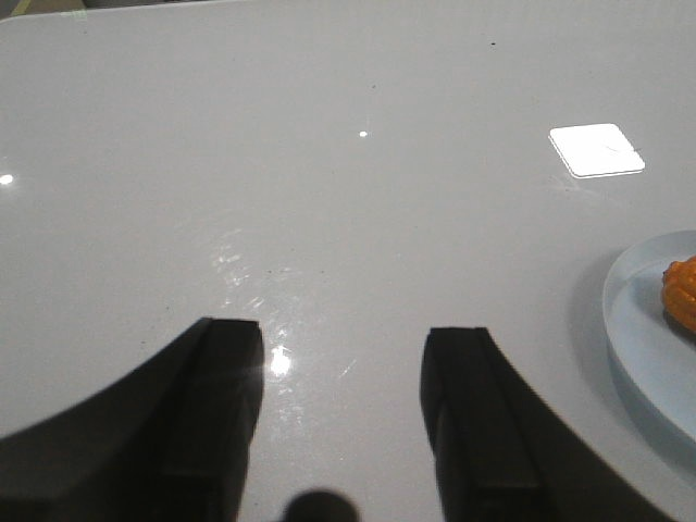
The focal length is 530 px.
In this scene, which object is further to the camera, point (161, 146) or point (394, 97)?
point (394, 97)

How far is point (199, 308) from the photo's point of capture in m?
0.38

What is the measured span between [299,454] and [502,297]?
176 millimetres

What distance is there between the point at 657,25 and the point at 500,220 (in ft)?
1.32

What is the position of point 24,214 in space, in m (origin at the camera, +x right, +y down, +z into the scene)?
(-0.272, -0.019, 0.450)

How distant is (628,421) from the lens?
317 mm

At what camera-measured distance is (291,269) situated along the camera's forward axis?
1.319 ft

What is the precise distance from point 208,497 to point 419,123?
0.48 m

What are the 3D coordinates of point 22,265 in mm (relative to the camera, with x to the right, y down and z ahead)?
(-250, 22, 412)

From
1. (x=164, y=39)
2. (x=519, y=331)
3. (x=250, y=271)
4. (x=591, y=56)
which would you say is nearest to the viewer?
(x=519, y=331)

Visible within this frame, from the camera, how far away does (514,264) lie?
0.40m

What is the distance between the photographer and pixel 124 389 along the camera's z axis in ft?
0.28

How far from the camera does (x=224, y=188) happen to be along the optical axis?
0.47m

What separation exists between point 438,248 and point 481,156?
12.3 centimetres

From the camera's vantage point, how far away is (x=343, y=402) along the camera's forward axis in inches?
12.94

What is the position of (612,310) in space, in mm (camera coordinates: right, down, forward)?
(180, 50, 366)

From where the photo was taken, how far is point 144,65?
612 mm

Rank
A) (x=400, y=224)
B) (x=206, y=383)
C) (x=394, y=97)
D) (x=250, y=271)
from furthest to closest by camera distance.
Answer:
(x=394, y=97), (x=400, y=224), (x=250, y=271), (x=206, y=383)

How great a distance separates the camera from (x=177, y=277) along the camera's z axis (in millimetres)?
399

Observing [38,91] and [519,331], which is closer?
[519,331]

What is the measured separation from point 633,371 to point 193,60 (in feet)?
1.77

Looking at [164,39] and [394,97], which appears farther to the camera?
[164,39]

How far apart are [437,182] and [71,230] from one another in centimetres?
30.7
